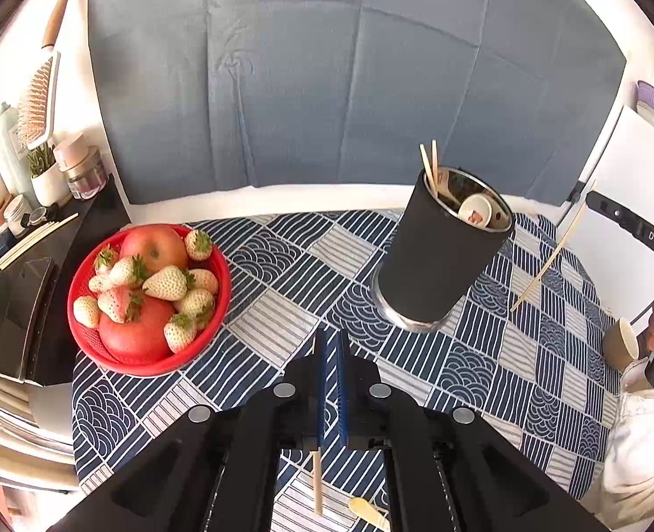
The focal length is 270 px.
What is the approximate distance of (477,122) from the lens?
1.294ft

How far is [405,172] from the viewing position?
0.474 metres

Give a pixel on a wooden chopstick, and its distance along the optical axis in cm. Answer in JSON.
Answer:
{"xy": [316, 481], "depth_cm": 18.6}

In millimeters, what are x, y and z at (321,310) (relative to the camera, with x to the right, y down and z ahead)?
(-6, 51, 311)

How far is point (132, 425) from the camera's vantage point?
0.186 metres

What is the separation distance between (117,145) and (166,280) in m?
0.300

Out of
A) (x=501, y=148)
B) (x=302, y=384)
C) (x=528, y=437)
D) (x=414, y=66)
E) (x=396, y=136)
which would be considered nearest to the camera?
(x=302, y=384)

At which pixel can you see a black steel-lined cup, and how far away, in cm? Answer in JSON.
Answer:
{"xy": [435, 265], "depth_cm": 23.9}

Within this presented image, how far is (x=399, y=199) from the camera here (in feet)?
1.591

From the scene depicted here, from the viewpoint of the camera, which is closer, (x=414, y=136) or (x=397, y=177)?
(x=414, y=136)

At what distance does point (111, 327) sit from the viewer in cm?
16.8

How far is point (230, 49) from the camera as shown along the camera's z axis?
251 mm

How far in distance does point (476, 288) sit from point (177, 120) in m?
0.510

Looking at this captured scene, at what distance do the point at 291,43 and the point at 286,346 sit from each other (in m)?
0.376

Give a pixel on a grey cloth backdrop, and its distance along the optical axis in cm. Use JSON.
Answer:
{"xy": [351, 93], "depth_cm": 33.6}

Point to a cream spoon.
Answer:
[369, 510]

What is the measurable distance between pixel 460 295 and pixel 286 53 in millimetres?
371

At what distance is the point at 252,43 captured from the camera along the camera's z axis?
9.92 inches

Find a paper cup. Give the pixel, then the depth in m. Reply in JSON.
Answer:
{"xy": [475, 210], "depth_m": 0.266}

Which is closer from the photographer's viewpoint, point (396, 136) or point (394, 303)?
point (394, 303)

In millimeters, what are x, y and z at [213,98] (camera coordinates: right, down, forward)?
(-157, -233, 300)

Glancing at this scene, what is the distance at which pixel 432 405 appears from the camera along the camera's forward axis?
25.1cm

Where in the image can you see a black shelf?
[43, 247]
